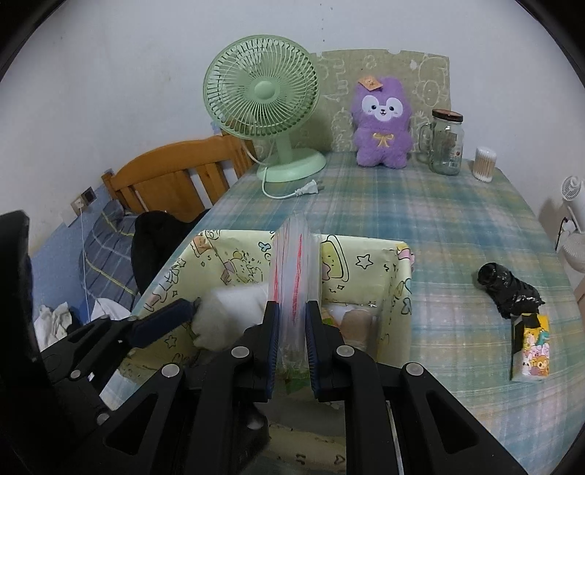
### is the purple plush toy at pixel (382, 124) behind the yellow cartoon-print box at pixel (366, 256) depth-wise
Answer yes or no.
Yes

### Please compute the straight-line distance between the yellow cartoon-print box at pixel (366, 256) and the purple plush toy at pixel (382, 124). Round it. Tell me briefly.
They're about 0.37m apart.

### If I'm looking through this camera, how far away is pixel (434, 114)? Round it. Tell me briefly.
Roughly 0.33m from the viewpoint.

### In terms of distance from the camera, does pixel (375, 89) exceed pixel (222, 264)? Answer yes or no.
Yes

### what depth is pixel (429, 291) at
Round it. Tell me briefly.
Depth: 0.22m.

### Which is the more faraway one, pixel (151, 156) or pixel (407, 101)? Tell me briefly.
Looks like pixel (151, 156).

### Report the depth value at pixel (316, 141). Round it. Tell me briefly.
Its depth is about 0.56m.

